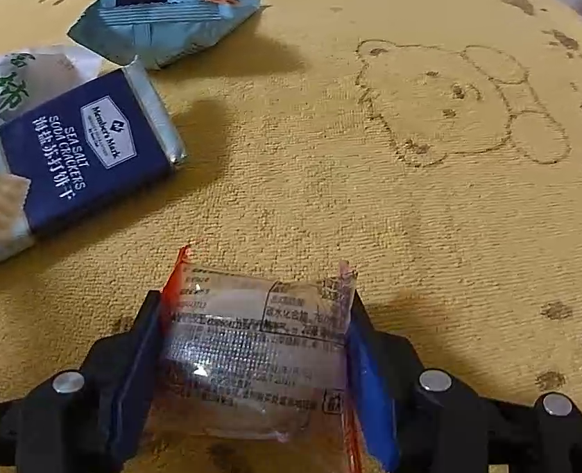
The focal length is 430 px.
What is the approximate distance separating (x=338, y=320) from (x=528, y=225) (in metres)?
0.093

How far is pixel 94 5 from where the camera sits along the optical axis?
0.173 metres

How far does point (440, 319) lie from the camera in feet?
0.424

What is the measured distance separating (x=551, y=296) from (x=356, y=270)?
0.237ft

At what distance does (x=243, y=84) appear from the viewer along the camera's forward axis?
0.200 meters

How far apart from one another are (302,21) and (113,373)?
22.8 centimetres

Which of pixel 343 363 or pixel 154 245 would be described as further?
pixel 154 245

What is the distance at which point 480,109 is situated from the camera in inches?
7.31

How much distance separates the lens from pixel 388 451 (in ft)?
0.235

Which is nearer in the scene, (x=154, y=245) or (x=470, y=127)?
(x=154, y=245)

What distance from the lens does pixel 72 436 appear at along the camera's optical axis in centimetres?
6.2

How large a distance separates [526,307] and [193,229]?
0.397 ft

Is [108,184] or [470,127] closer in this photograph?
[108,184]

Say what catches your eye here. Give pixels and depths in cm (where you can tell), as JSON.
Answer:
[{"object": "light blue bag", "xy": [165, 17], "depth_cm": 17.6}, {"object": "navy cracker pack", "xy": [54, 169], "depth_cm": 14.3}, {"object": "clear red-edged snack packet", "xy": [255, 349]}, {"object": "table", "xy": [463, 218], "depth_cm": 15.0}]

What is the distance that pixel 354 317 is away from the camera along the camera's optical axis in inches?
4.19

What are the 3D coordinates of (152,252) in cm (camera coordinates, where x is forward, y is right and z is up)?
(14.6, -4.9, -0.6)

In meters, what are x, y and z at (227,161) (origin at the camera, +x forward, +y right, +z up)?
(0.170, -0.025, 0.030)

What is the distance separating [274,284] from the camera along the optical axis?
111 mm
